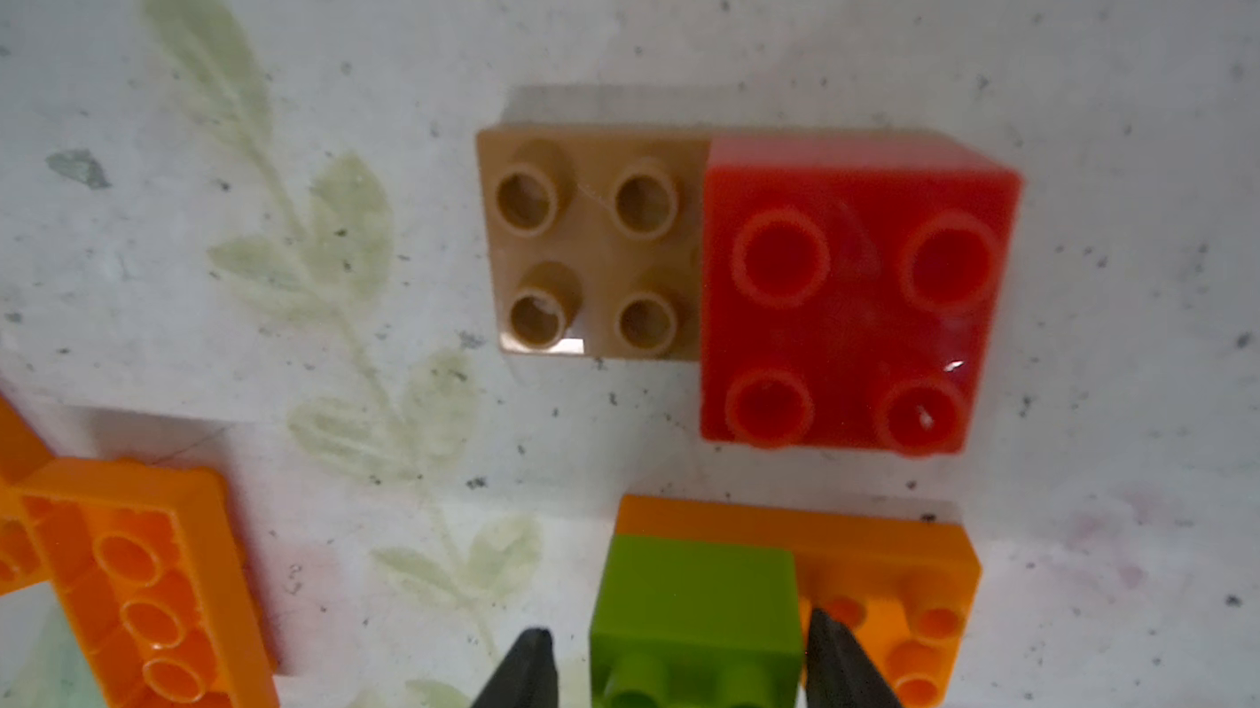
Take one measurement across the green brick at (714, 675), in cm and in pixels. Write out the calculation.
Real span ≈ 3.1 cm
Opposite edges: (591, 664), (798, 684)
Span in the image = √((798 - 591)² + (684 - 664)²) = 208 px
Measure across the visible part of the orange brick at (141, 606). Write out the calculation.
Real span ≈ 3.5 cm
Opposite edges: (72, 625), (244, 580)
Span in the image = √((244 - 72)² + (625 - 580)²) = 178 px
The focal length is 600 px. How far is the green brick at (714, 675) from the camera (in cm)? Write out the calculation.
Distance = focal length · real span / span in the image = 600 · 3.1 / 208 = 8.9 cm
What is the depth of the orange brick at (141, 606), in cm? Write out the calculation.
Distance = focal length · real span / span in the image = 600 · 3.5 / 178 = 11.8 cm
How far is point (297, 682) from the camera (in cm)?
14.4
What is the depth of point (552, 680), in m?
0.094
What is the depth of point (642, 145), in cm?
7.9
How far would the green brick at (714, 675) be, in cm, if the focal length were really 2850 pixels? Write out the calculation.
Distance = focal length · real span / span in the image = 2850 · 3.1 / 208 = 42.5 cm
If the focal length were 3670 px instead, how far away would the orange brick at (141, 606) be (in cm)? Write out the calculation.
Distance = focal length · real span / span in the image = 3670 · 3.5 / 178 = 72.2 cm
